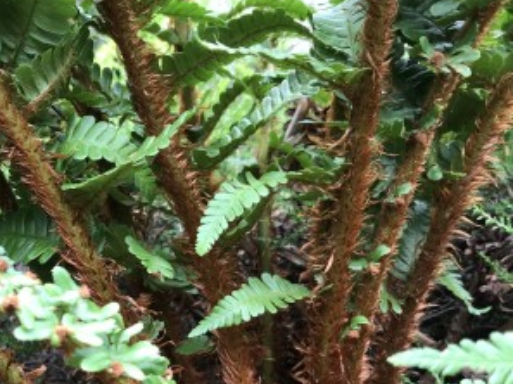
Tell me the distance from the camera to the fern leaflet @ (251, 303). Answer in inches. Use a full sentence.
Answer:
The estimated depth of the fern leaflet @ (251, 303) from the camera is 21.4 inches.
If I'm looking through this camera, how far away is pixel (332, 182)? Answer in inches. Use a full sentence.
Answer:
The camera is separated from pixel (332, 182) by 21.7 inches.
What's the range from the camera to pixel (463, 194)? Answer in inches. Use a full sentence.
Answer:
Seen from the camera, pixel (463, 194) lies at a depth of 21.6 inches.
